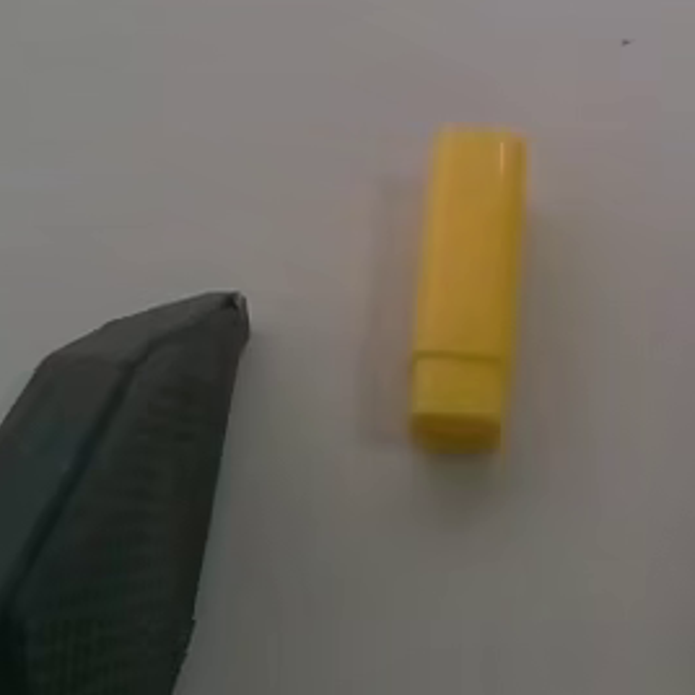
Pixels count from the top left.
Question: How far is the cap from me, looking through this camera? Use cm. Tell me briefly.
Answer: The camera sees the cap at a depth of 9.6 cm.

Question: Give me a length estimate for the cap. Use cm. Tell me briefly.
Answer: In the real world, the longest dimension of the cap is about 3.2 cm.

